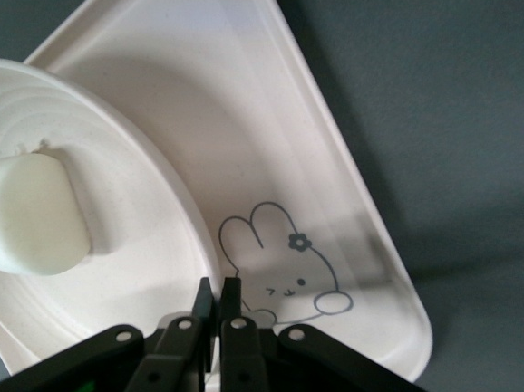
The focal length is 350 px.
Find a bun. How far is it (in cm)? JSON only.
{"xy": [25, 215], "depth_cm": 15.2}
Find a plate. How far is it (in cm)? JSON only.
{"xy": [148, 264], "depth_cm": 17.1}
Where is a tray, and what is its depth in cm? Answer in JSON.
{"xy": [243, 97], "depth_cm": 15.2}
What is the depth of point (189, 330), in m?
0.117
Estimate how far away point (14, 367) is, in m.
0.273
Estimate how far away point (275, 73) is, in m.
0.144
